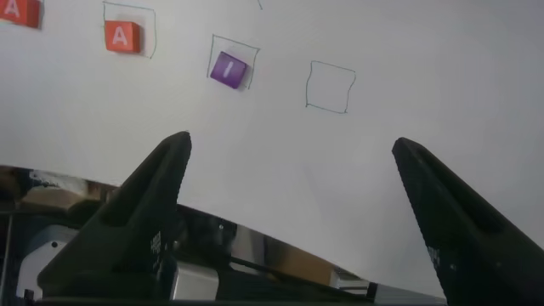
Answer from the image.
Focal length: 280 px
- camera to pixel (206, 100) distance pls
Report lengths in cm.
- 31.3 cm.
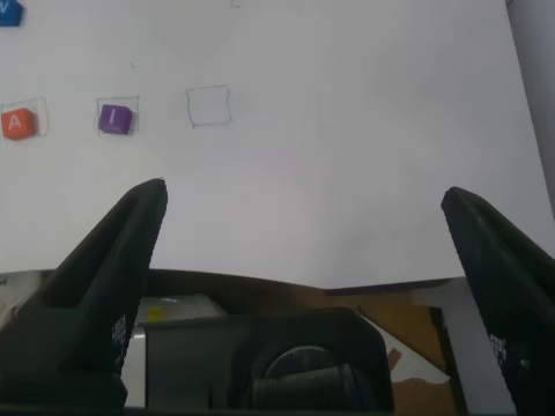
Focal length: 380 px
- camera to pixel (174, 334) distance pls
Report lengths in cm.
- 36.9 cm.
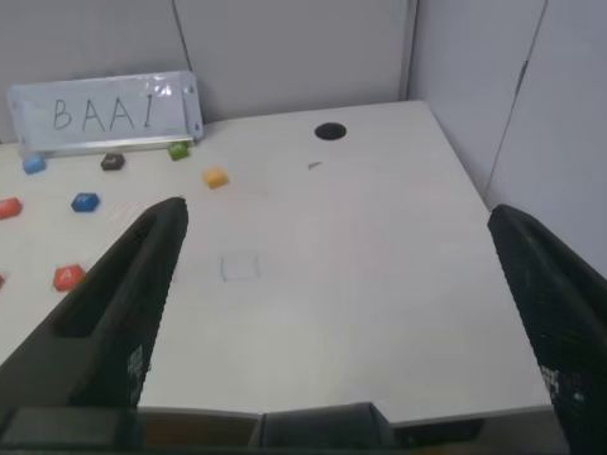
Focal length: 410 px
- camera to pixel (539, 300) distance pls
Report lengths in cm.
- 9.8 cm.
